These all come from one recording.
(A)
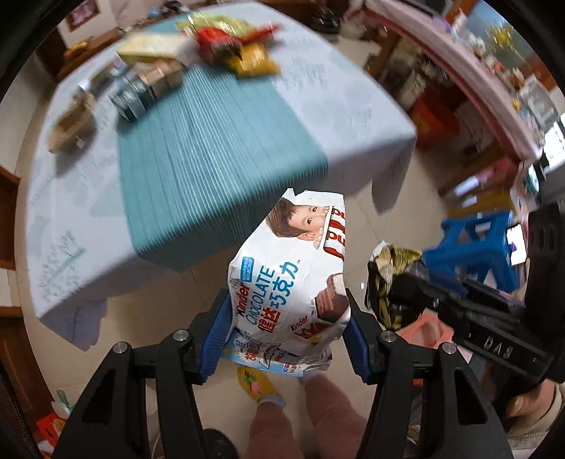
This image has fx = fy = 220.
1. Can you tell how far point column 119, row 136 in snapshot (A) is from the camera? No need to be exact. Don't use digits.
eight inches
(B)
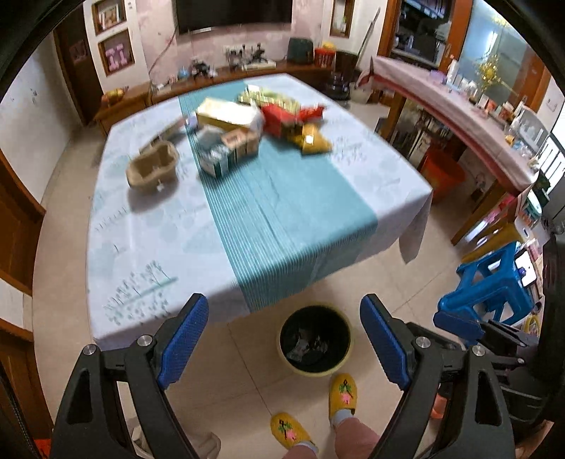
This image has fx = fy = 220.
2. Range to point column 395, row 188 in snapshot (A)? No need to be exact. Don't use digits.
fifteen inches
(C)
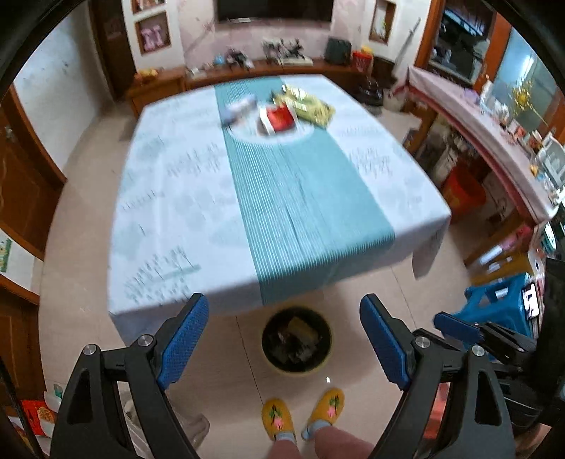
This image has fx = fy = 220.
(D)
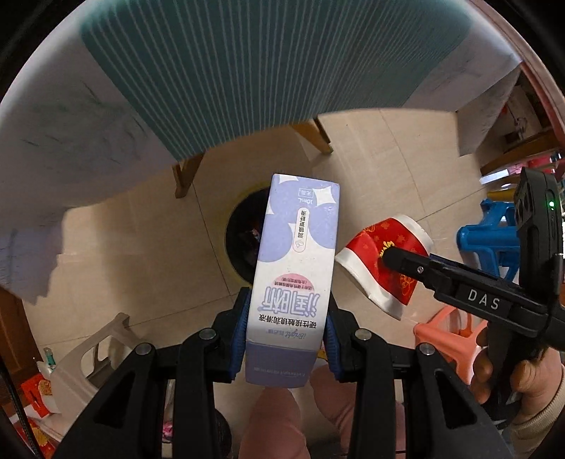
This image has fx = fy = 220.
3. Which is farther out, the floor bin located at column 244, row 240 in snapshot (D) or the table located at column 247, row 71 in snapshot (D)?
the floor bin
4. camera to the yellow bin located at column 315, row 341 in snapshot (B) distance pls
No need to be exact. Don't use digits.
thirty inches
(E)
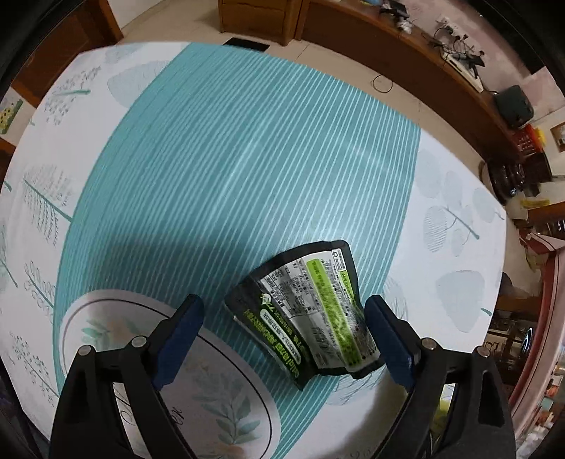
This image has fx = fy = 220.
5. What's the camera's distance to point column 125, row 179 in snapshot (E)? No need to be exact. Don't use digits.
five inches
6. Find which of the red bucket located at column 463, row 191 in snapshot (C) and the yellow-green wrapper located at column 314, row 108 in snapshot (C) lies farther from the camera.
the red bucket
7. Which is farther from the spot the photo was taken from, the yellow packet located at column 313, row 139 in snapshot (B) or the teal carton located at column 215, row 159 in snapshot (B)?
the yellow packet
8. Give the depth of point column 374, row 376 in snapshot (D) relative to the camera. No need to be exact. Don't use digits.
two inches
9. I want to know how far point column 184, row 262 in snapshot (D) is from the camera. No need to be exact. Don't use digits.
twenty-five inches
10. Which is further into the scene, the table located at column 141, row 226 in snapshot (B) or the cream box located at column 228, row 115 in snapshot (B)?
the cream box
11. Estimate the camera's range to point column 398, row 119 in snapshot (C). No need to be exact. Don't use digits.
seventy inches
